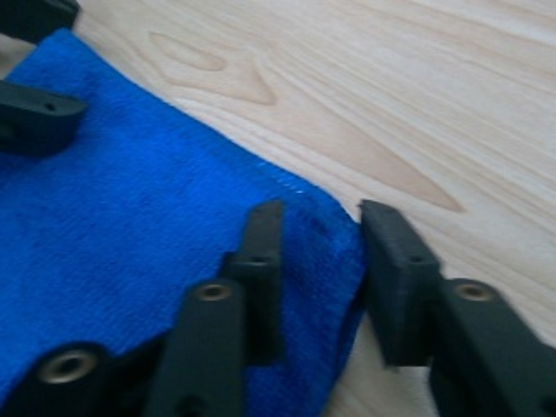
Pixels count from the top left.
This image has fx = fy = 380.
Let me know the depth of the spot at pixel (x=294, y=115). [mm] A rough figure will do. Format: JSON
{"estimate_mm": 132}

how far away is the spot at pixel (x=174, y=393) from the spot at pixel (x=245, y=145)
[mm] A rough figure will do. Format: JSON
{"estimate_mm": 92}

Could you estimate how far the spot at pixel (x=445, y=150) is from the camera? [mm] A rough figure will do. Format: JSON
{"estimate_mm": 123}

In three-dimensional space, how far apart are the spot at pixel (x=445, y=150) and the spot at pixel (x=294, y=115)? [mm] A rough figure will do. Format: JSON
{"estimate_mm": 52}

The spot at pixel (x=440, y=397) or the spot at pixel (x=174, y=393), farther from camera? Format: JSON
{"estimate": "spot at pixel (x=440, y=397)"}

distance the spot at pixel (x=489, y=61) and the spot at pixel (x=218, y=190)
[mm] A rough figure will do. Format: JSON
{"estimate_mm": 109}

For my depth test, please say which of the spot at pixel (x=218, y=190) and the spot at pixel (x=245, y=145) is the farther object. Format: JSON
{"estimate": "spot at pixel (x=245, y=145)"}

